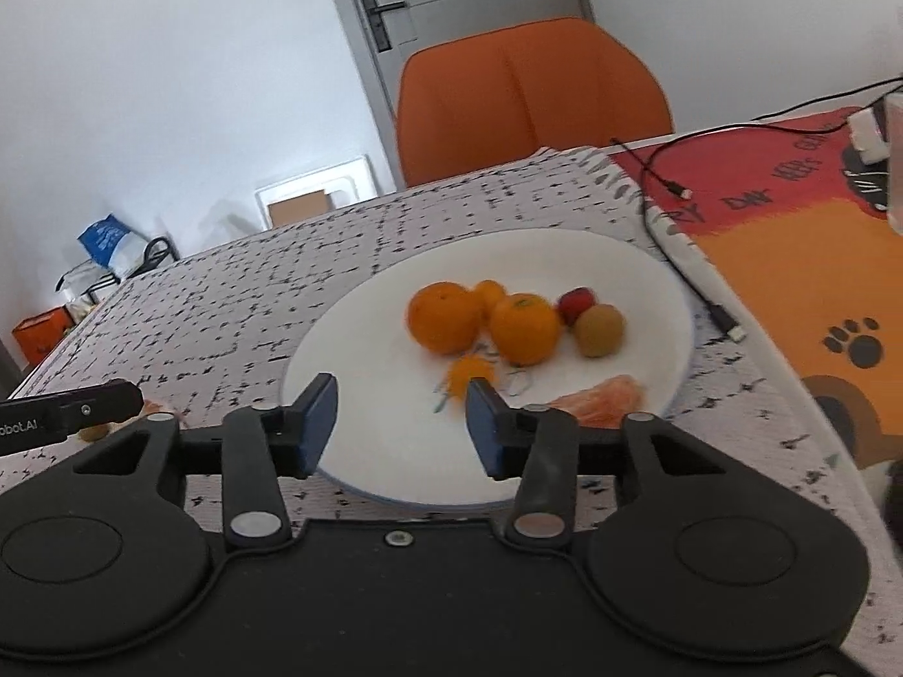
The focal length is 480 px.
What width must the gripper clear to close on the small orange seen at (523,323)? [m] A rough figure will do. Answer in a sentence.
The width of the small orange seen at (523,323) is 0.04 m.

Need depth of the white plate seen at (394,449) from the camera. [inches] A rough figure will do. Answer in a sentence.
Looking through the camera, the white plate seen at (394,449) is about 9 in away.

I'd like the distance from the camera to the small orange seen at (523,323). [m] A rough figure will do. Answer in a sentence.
From the viewpoint of this photo, the small orange seen at (523,323) is 0.23 m away.

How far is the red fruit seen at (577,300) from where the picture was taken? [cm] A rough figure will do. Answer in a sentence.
The estimated depth of the red fruit seen at (577,300) from the camera is 24 cm.

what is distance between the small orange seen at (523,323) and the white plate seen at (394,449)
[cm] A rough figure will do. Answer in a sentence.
The direct distance between the small orange seen at (523,323) and the white plate seen at (394,449) works out to 9 cm.

